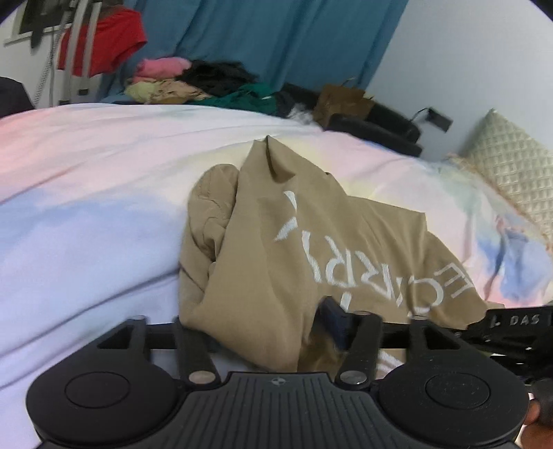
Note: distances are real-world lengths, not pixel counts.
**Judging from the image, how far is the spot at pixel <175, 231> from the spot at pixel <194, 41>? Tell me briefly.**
They're about 49.0 inches apart.

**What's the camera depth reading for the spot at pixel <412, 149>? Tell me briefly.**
It's roughly 46.9 inches from the lens.

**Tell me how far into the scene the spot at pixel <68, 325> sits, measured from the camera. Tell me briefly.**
3.4 inches.

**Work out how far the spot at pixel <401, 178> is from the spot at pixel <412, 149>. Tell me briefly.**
About 39.1 inches.

